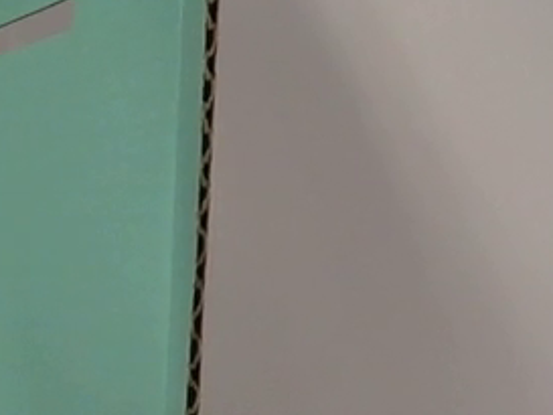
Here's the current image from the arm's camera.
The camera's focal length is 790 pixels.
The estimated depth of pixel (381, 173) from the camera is 422 millimetres.
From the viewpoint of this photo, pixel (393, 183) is 422 millimetres away.
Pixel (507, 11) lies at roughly 509 millimetres from the camera.
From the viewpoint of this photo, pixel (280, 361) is 356 millimetres away.
